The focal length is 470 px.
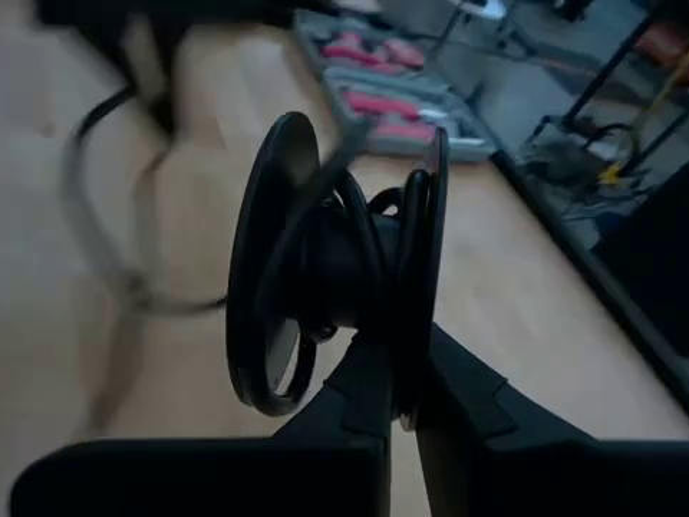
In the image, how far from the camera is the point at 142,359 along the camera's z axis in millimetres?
265

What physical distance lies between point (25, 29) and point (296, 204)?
0.437 metres

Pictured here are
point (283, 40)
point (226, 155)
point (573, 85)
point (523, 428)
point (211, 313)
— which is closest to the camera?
point (523, 428)

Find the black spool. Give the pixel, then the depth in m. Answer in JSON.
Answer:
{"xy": [327, 273], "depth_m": 0.111}

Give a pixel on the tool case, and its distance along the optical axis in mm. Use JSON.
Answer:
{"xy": [391, 86], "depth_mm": 570}

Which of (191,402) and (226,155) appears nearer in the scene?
(191,402)

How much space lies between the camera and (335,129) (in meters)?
0.497

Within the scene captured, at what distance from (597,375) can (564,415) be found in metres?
0.073

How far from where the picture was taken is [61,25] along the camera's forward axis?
0.191m

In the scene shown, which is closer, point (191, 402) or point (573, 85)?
point (191, 402)

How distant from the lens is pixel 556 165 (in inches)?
97.90

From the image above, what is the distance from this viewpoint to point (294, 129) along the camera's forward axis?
0.402 feet

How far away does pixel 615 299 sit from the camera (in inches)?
18.60

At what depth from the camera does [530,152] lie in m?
2.559

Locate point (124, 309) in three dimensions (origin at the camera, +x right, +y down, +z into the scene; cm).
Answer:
(-13.0, 3.0, 28.0)

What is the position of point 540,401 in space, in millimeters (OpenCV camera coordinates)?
(153, 112, 358)

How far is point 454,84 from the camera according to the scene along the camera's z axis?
64.8 cm

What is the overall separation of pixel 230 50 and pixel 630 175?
2538mm

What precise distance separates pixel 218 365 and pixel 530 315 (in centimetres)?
28.4
